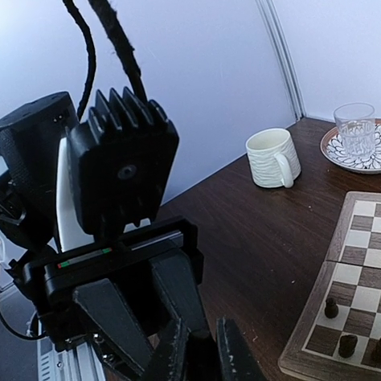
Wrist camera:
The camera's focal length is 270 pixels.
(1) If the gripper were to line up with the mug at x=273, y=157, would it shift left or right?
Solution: Looks like right.
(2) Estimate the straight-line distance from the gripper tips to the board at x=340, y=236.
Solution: About 304mm.
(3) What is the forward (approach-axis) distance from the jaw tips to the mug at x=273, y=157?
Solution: 396mm ahead.
